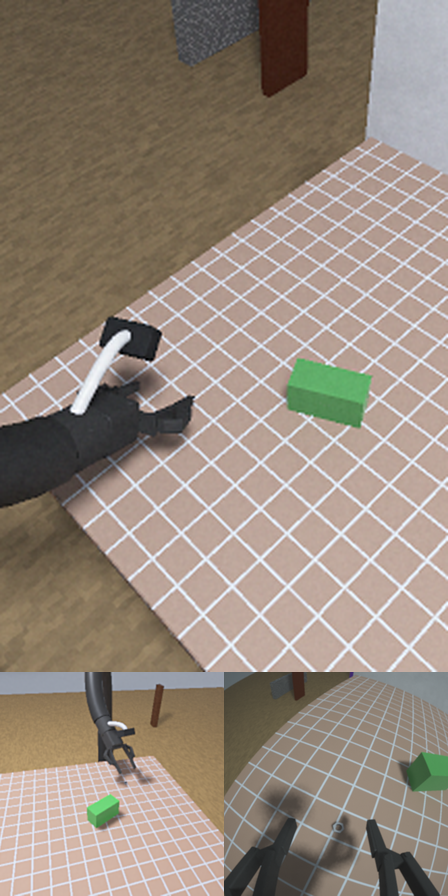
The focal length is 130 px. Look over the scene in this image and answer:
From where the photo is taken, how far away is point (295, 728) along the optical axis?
0.252 m

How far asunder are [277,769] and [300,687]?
6.334ft

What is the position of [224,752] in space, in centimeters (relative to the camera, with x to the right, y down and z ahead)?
(-131.0, -36.7, 114.9)

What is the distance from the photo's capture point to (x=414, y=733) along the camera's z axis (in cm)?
27.6

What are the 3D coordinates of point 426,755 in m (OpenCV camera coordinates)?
(0.138, -0.044, 0.168)

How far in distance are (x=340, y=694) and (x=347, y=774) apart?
284 mm

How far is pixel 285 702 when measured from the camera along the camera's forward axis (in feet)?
5.293

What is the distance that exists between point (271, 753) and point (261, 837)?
5.69 inches

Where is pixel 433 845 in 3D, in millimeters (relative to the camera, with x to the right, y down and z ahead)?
(153, 98, 155)

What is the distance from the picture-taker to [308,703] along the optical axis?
159.5 cm

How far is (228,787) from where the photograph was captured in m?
0.961

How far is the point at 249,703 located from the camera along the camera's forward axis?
1644 mm

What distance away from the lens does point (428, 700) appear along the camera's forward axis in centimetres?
40.2

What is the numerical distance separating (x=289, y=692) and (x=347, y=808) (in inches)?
93.06

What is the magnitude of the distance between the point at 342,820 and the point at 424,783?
0.135 meters

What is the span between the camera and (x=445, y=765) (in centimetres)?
16.3

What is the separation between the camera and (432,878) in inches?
5.08
